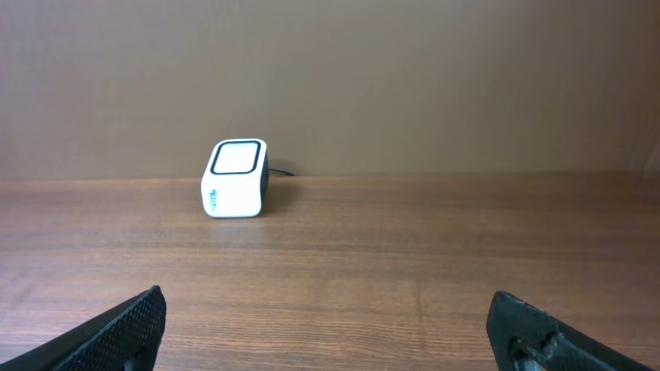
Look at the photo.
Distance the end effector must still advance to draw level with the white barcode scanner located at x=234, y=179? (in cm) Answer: 37.8 centimetres
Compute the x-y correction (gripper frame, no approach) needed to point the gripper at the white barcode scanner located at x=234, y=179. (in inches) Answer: left 5.5 inches, down 5.0 inches
